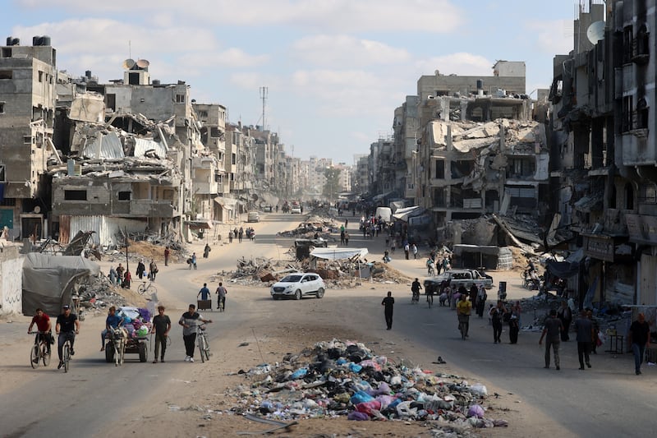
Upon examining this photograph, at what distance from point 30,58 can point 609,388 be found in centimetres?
6044

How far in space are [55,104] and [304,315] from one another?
47598 millimetres

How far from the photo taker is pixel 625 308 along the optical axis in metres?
32.2

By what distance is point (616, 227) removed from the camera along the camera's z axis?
111 ft

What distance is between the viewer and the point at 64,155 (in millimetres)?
75938

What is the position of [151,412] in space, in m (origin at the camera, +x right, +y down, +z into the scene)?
(-3.08, 3.36, 15.91)

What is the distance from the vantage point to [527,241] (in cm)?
6500

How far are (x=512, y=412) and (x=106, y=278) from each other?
85.0 feet

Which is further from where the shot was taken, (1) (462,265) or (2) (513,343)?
(1) (462,265)

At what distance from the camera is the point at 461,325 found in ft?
95.6

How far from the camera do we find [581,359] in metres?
22.0

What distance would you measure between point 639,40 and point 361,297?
1943 cm

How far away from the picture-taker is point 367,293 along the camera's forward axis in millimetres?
47188

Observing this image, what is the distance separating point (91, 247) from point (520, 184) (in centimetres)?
3302

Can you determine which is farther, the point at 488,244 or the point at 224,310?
the point at 488,244

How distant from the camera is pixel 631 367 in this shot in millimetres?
22500

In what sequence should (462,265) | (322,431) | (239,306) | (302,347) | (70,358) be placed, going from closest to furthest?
(322,431) < (70,358) < (302,347) < (239,306) < (462,265)

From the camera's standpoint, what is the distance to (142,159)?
72.9 metres

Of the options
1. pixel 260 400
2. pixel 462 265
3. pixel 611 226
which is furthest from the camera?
pixel 462 265

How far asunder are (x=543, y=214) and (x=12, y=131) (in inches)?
1606

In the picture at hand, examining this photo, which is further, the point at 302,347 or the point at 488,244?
the point at 488,244

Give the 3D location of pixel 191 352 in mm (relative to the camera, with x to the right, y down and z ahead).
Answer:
(-3368, 3277, 22547)

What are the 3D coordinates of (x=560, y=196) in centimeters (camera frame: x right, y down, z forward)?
(1572, -150, 6200)
